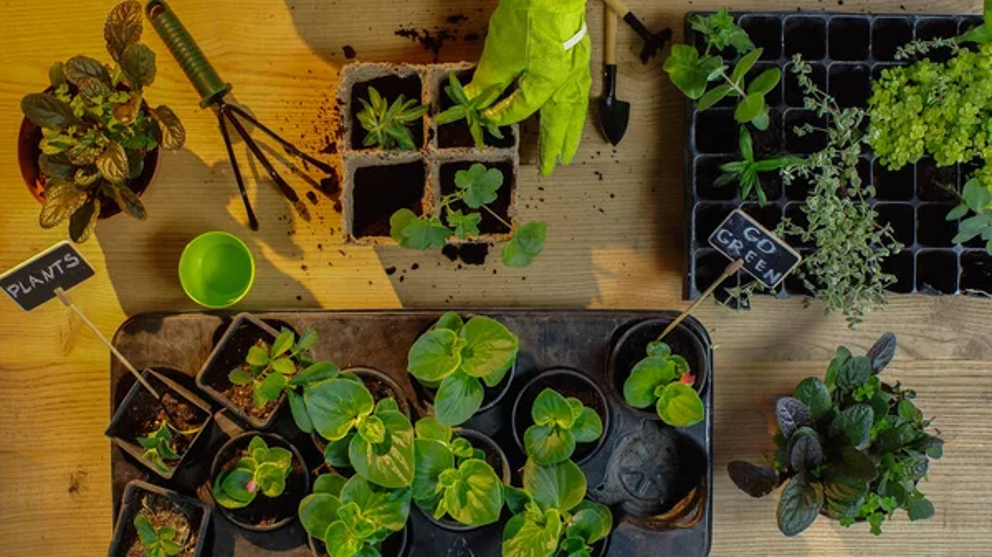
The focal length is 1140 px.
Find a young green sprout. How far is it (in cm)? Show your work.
Location: (389, 121)
Edges: (359, 113), (412, 124)
Apparent size = sqrt((412 - 359)^2 + (124 - 113)^2) = 54 px
Actual size: about 4.5 cm
Distance = focal length * actual size / apparent size = 1140 * 4.5 / 54 = 95.0 cm
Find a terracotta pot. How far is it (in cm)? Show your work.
Location: (35, 172)
Edges: (17, 154), (151, 182)
Apparent size = sqrt((151 - 17)^2 + (182 - 154)^2) = 137 px
Actual size: about 11.8 cm
Distance = focal length * actual size / apparent size = 1140 * 11.8 / 137 = 98.2 cm
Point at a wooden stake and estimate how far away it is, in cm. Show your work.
Location: (103, 339)
Edges: (57, 288), (159, 399)
Apparent size = sqrt((159 - 57)^2 + (399 - 288)^2) = 151 px
Actual size: about 12.5 cm
Distance = focal length * actual size / apparent size = 1140 * 12.5 / 151 = 94.4 cm
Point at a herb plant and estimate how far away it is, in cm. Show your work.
Location: (840, 214)
Edges: (797, 55), (857, 323)
Apparent size = sqrt((857 - 797)^2 + (323 - 55)^2) = 275 px
Actual size: about 23.3 cm
Distance = focal length * actual size / apparent size = 1140 * 23.3 / 275 = 96.6 cm
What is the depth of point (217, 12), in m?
1.018
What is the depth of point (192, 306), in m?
1.018
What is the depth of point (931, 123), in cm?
94.1
